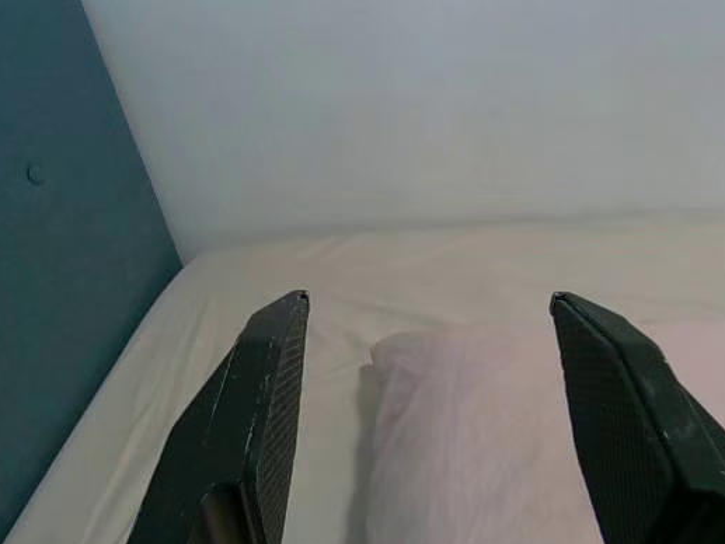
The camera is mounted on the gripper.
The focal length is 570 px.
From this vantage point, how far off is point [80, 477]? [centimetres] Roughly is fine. 62 centimetres
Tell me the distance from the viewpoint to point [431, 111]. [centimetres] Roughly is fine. 78 centimetres
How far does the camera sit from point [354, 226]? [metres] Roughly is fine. 0.90 metres
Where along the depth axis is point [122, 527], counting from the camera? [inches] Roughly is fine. 22 inches
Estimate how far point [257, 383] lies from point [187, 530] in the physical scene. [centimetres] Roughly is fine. 2 centimetres
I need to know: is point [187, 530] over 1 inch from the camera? yes
